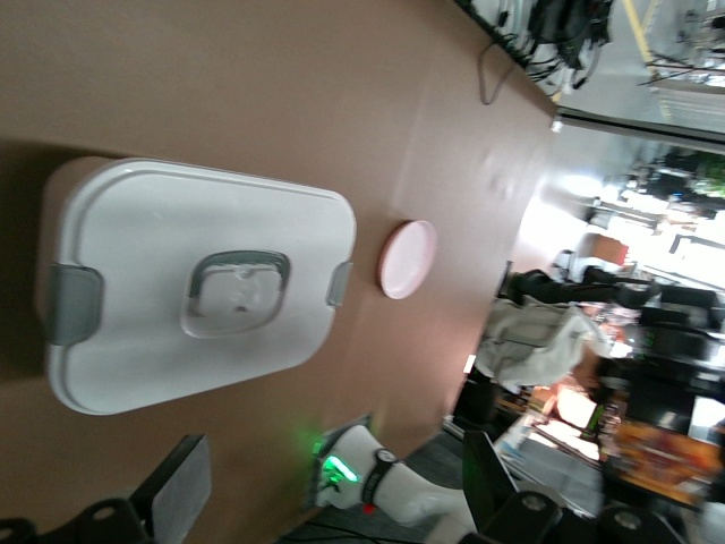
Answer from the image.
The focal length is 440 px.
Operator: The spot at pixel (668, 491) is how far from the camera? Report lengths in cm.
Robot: around 32.3 centimeters
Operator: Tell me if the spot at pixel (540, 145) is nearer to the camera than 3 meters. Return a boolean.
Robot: true
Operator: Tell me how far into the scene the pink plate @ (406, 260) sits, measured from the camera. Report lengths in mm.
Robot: around 980 millimeters
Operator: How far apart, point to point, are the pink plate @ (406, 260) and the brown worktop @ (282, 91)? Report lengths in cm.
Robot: around 48.7 centimeters
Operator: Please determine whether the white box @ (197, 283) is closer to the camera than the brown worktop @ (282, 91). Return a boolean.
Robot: true
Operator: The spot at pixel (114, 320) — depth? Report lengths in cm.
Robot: around 37.2 centimeters
